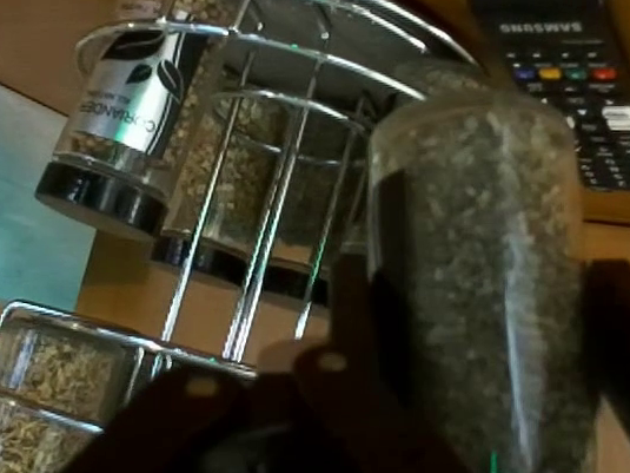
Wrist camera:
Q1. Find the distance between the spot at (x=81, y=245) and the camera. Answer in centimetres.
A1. 60.3 centimetres

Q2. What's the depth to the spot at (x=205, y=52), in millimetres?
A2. 299 millimetres

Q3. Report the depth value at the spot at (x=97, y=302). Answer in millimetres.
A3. 651 millimetres

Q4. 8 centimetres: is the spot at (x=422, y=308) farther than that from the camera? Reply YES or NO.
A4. YES

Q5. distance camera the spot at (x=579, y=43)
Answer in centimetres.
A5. 26.7 centimetres

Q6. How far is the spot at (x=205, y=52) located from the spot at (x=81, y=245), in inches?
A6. 13.2 inches

